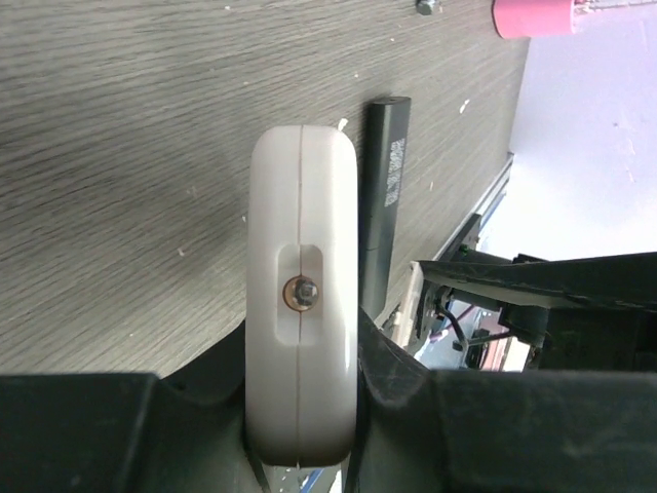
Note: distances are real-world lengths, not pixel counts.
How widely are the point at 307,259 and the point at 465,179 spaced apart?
0.466m

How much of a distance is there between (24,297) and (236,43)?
0.350ft

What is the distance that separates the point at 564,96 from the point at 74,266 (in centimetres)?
70.7

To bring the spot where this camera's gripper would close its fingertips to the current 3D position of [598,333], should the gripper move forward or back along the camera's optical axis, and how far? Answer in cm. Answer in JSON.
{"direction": "forward", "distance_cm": 4.4}

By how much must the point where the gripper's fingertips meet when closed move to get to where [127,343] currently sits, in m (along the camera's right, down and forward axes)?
(-0.061, 0.015, 0.001)

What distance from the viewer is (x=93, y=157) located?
122mm

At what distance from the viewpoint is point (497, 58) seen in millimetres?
485

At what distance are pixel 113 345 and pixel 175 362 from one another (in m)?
0.033

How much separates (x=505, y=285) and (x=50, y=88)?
16.9 cm

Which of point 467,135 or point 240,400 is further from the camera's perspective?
point 467,135

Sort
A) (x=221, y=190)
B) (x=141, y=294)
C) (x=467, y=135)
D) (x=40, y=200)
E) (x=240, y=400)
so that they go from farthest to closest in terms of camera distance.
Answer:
(x=467, y=135), (x=221, y=190), (x=141, y=294), (x=40, y=200), (x=240, y=400)

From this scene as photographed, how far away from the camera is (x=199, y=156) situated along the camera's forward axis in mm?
155

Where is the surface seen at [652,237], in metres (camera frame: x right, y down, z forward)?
(0.493, -0.013, 0.684)

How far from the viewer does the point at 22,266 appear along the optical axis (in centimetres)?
11.2

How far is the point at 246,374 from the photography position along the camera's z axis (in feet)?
0.237

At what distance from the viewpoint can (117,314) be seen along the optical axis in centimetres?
14.3

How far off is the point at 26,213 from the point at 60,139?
2.1 centimetres

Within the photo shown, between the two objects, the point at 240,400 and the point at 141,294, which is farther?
the point at 141,294

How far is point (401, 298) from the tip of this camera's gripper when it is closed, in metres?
0.265

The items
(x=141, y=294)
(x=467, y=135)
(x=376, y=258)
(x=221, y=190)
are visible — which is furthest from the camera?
(x=467, y=135)

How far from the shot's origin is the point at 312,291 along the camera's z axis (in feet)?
0.244

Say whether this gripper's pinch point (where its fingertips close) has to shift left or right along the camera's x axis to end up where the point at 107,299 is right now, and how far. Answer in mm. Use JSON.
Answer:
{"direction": "left", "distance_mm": 62}

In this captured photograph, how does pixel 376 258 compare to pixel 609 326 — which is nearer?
pixel 609 326

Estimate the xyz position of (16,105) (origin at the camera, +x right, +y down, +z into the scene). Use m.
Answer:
(-0.074, -0.033, 0.102)

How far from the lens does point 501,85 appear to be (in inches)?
21.05

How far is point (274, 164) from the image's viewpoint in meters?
0.077

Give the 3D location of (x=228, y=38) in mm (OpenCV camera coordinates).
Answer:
(-35, -72, 152)
